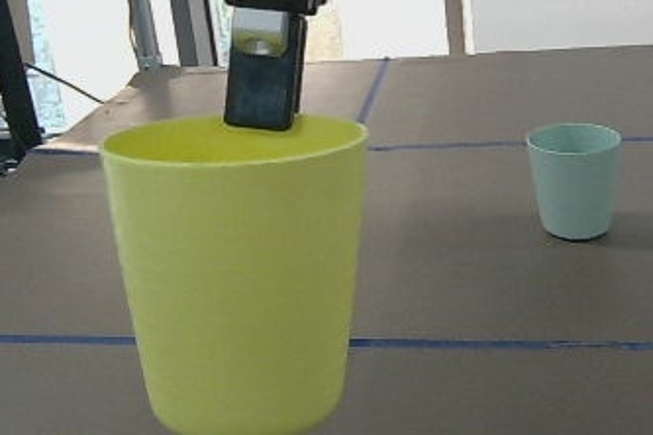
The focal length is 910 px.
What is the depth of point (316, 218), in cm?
27.6
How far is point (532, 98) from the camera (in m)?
1.154
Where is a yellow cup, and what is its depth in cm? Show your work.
Pixel: (236, 222)
Endpoints: (124, 280), (353, 280)
Size in pixels = 353 - 124 = 229 px
True size ~ 7.3 cm
Distance from the camera = focal length * true size / size in pixels = 910 * 7.3 / 229 = 29.0 cm
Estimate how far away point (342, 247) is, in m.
0.289
